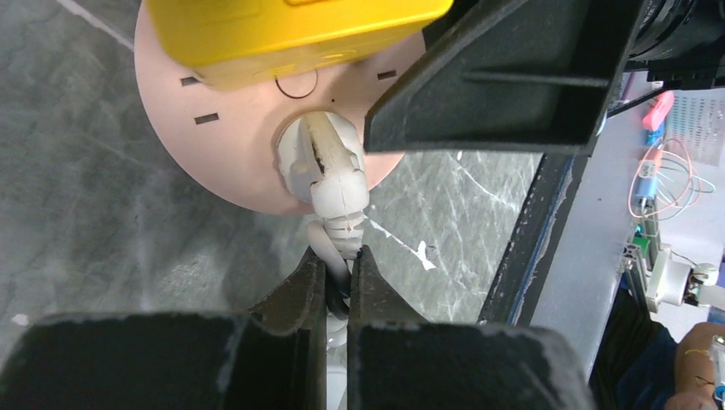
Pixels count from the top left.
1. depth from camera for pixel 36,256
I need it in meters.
0.124
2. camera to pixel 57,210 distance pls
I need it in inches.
5.0
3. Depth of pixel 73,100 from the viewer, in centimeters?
12.4
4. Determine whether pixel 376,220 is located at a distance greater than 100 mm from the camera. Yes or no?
yes
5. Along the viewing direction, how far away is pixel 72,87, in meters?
0.123
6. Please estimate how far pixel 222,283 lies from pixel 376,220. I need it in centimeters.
10.2
